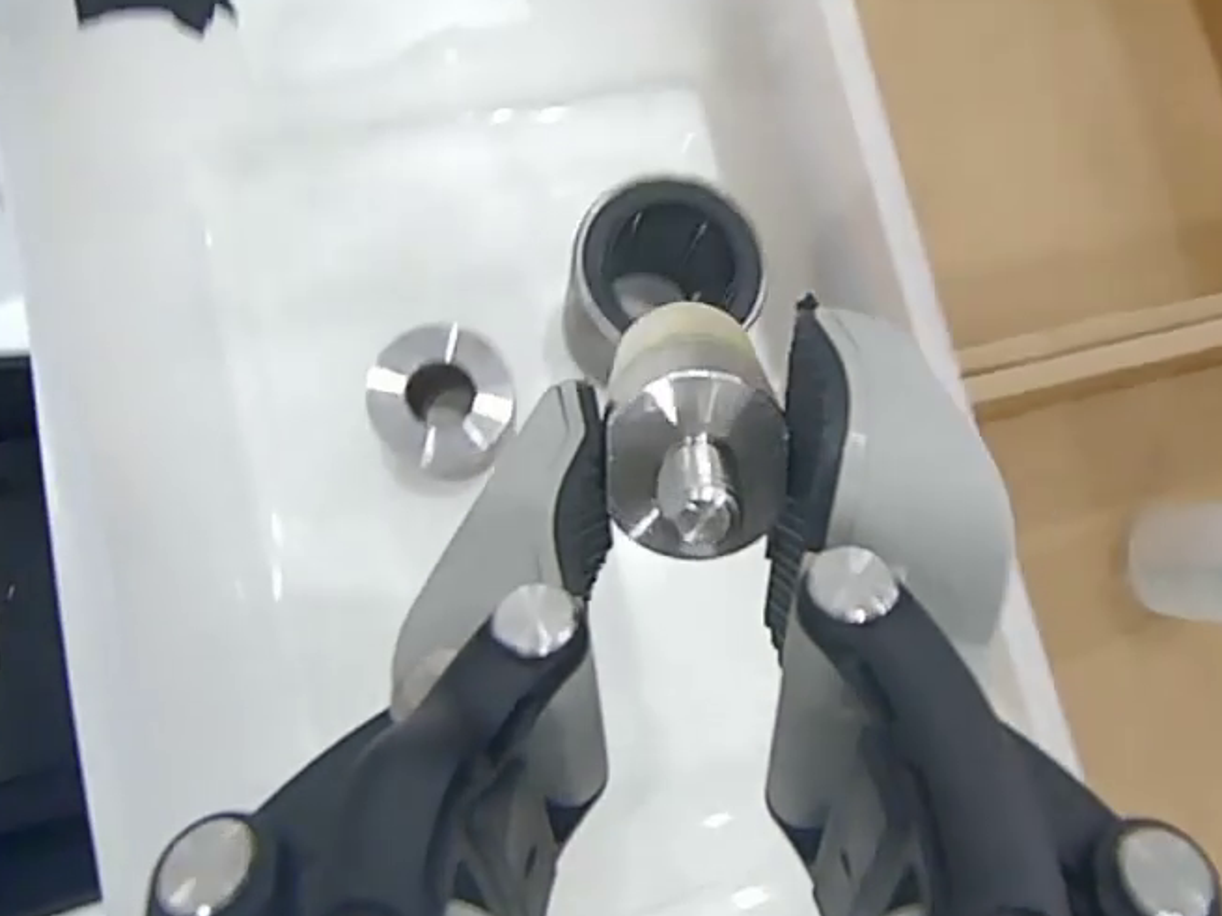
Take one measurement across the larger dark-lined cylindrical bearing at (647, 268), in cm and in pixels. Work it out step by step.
Physical span ≈ 5.2 cm
Endpoints: (566, 301), (752, 228)
Apparent span = √((752 - 566)² + (301 - 228)²) = 200 px
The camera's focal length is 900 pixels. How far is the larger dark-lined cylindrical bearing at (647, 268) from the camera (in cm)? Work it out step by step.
Depth = focal length × physical span / apparent span = 900 × 5.2 / 200 = 23.4 cm
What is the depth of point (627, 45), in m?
0.29
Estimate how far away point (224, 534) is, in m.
0.26
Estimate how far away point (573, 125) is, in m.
0.31
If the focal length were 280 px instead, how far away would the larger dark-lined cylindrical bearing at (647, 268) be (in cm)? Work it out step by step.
Depth = focal length × physical span / apparent span = 280 × 5.2 / 200 = 7.3 cm
